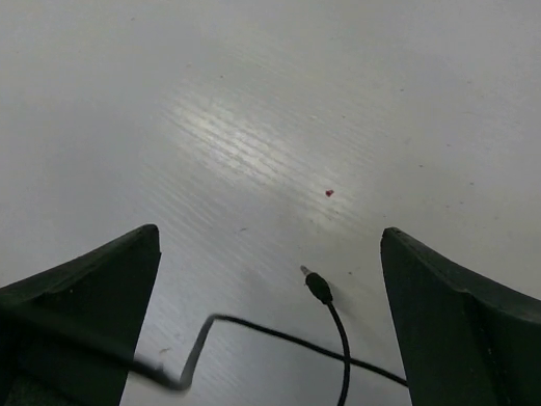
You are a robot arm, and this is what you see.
(1) the depth at the surface at (140, 391)? Report lengths in cm. No need to be exact. Number only.
Solution: 23
(2) How far off is the surface at (458, 357) from whoever took this picture? Report lengths in cm. No need to be exact. Number only.
Solution: 8
(3) The surface at (150, 277) or the surface at (87, 101), farther from camera?
Solution: surface at (87, 101)
(4) If you stretched a string from the surface at (476, 404) straight to the surface at (458, 357), how long would it be? Report lengths in cm. No need to be exact. Number only.
Solution: 1
(5) What's the distance to the surface at (476, 404) from the camera position? Report lengths in cm. No need to be exact. Number only.
Solution: 8
(6) What is the distance between the surface at (15, 55) and the surface at (150, 277), measured point to point? Report lengths in cm. No need to be exact. Number only.
Solution: 24
(7) From where this photo was taken, how far away is the surface at (15, 55)? Report lengths in cm. No need to be exact. Number only.
Solution: 28
